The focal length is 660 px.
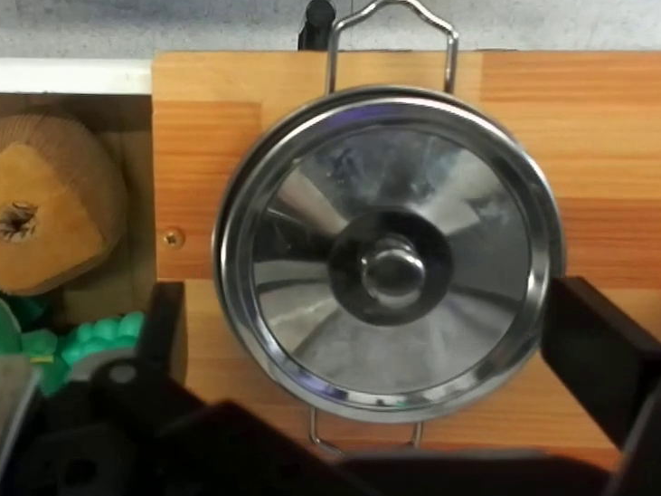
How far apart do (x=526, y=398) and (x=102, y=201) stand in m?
0.18

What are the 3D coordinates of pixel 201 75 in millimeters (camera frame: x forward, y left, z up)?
(217, 43, 58)

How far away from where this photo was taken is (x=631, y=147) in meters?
0.23

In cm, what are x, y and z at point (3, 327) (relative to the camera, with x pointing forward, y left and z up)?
(27.7, 14.3, -3.5)

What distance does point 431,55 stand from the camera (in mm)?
220

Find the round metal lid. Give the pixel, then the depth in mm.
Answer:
[407,353], 216 mm

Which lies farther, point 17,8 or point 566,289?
point 17,8

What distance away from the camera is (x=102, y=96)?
29.4 centimetres

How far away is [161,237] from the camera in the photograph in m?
0.23

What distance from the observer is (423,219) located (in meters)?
0.20

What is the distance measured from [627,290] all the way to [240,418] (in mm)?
188

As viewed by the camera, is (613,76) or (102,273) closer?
(613,76)

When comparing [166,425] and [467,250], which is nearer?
[166,425]

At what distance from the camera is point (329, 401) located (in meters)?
0.22

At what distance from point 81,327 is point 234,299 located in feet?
0.47

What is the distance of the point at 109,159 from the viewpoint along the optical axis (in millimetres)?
286

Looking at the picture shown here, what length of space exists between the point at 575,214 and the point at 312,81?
3.94 inches

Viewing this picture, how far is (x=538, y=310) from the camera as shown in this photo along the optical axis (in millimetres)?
209
